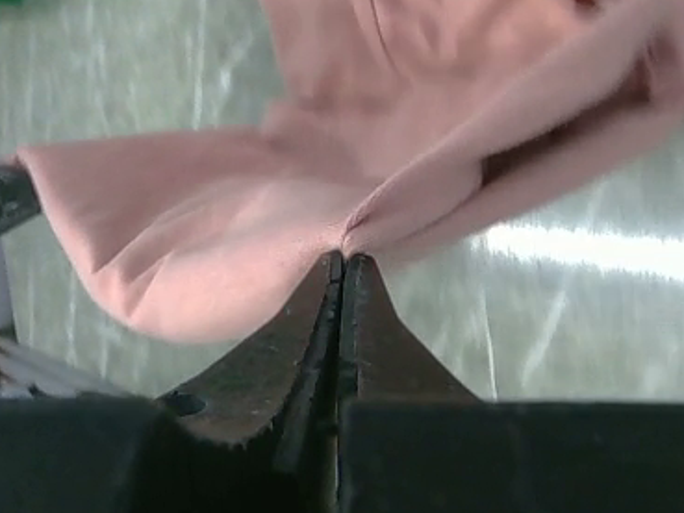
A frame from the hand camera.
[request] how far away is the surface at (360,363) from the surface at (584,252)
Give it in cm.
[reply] Measured point to point, the surface at (584,252) and the surface at (360,363) are 26.0cm apart.
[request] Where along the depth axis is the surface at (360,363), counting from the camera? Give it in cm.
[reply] The z-distance from the camera to the surface at (360,363) is 9.0cm.
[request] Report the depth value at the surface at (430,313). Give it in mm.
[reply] In this image, the depth of the surface at (430,313) is roughly 397mm.
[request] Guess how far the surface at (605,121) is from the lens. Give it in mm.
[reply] The distance from the camera to the surface at (605,121) is 278mm.
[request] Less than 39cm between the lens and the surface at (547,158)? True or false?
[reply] true
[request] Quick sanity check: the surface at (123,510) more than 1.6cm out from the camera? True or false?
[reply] true
